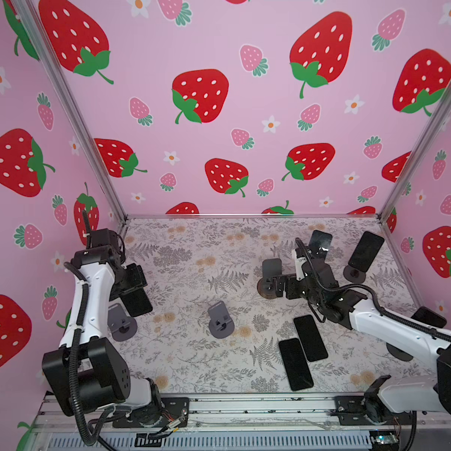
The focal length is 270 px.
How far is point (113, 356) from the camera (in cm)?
43.3
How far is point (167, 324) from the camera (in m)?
0.916
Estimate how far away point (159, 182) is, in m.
1.132
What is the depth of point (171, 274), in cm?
104.5
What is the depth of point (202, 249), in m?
1.120
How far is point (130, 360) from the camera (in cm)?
84.8
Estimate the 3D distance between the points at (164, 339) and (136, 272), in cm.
27.7
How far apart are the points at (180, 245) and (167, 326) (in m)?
0.346
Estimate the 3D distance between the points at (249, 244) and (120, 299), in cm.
53.9
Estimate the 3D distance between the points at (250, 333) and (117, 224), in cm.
79.1
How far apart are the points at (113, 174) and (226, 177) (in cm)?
45.0
